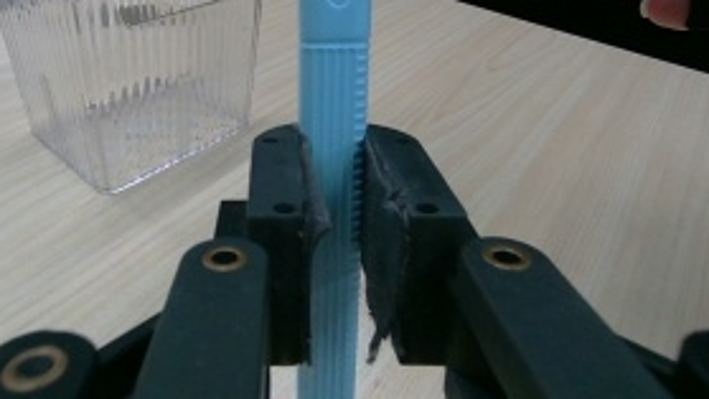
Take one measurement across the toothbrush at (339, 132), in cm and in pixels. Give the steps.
Actual size ≈ 1.1 cm
Endpoints: (301, 132), (364, 132)
Size in pixels = 364 − 301 = 63 px
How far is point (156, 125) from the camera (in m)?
0.268
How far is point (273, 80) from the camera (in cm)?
38.1
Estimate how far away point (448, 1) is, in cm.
53.9
